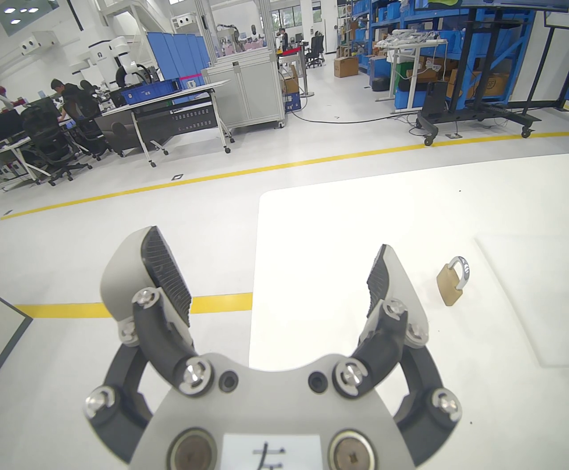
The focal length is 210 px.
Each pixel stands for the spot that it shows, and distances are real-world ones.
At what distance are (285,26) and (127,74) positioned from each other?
199.74 inches

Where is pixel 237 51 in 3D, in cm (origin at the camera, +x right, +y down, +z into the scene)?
(-52.3, -246.6, 275.6)

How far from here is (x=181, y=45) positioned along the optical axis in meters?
2.977

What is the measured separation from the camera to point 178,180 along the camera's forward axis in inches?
90.54

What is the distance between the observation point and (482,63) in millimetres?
1857

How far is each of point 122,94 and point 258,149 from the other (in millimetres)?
1642

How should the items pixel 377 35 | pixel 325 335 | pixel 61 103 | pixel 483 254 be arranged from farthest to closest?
pixel 377 35 → pixel 61 103 → pixel 483 254 → pixel 325 335

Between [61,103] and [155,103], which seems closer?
[155,103]

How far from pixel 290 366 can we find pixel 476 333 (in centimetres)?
22.6

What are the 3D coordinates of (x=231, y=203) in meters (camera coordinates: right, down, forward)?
(-0.371, -0.263, 1.777)

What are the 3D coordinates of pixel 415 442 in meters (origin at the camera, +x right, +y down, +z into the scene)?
(0.037, 0.056, 0.052)

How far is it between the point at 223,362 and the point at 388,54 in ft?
13.853

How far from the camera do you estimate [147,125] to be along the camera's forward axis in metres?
2.608

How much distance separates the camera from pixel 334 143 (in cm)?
228.3

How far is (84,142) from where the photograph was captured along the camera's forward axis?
134.46 inches

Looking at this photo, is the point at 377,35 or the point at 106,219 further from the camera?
the point at 377,35

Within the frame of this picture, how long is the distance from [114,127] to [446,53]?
4308mm

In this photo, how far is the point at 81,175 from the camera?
10.312 ft

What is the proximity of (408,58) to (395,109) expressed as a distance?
2.007ft

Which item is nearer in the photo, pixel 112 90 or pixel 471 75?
pixel 471 75

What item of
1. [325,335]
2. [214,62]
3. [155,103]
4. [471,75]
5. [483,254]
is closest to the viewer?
[325,335]

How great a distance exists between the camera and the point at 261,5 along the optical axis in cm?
249.2

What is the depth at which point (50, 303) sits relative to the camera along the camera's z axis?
137.3cm
